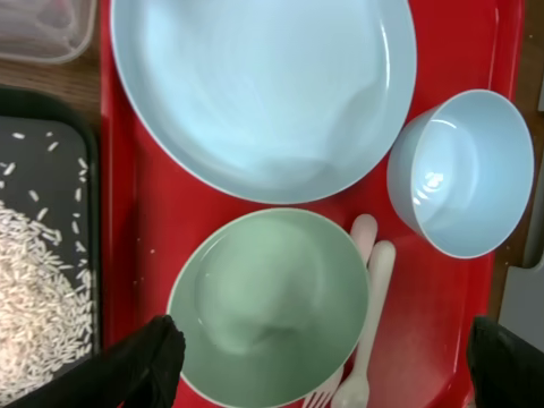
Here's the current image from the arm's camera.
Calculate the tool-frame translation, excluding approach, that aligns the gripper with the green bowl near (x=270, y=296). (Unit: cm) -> 3.8 cm to the left and 9.7 cm down
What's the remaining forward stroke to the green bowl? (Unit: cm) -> 13.0 cm
